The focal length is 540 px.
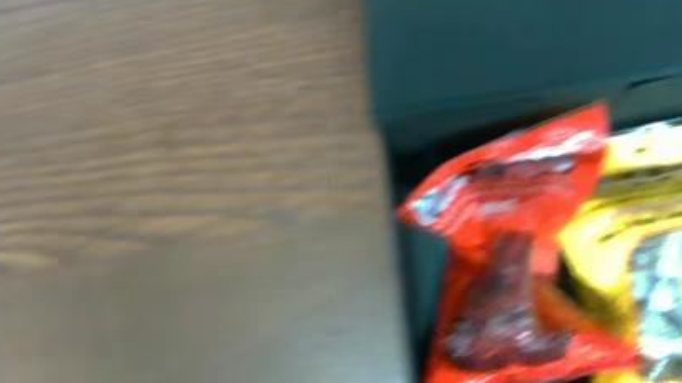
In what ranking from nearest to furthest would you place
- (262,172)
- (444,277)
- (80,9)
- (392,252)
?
(444,277) → (392,252) → (262,172) → (80,9)

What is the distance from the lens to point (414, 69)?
28.3cm

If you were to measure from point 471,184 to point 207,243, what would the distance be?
0.18 metres

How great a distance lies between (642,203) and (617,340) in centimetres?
7.1

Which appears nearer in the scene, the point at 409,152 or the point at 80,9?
the point at 409,152

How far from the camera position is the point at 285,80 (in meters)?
0.37

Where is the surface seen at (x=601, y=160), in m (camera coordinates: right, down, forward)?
(0.129, -0.015, 0.272)

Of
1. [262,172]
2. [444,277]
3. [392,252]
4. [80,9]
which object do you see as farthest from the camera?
[80,9]

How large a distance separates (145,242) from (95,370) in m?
0.10

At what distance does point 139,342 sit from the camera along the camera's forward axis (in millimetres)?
361

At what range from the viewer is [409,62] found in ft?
0.94

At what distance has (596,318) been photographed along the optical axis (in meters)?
0.29

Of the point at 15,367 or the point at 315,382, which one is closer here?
the point at 315,382

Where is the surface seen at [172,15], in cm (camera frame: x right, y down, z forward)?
(-12.0, -12.4, 38.9)

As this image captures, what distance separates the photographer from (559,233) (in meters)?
0.30

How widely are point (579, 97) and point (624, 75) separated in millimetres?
21

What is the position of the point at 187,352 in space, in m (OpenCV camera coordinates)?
(-0.103, 0.108, 0.354)

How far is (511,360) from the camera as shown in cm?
26.4

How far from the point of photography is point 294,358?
340 millimetres

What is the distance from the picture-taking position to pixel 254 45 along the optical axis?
37.5 cm

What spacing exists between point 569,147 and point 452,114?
0.197ft

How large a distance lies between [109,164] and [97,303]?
99mm

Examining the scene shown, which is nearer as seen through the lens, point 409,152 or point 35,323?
point 409,152
